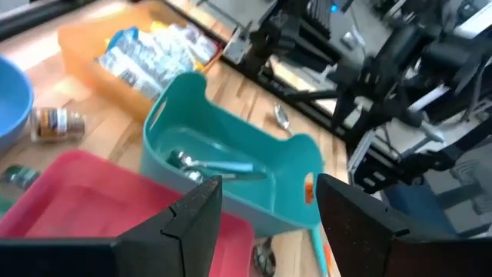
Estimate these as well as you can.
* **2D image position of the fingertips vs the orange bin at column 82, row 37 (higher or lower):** lower
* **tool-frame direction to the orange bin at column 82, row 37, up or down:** up
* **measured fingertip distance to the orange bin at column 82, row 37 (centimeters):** 44.5
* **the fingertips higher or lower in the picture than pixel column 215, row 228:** higher
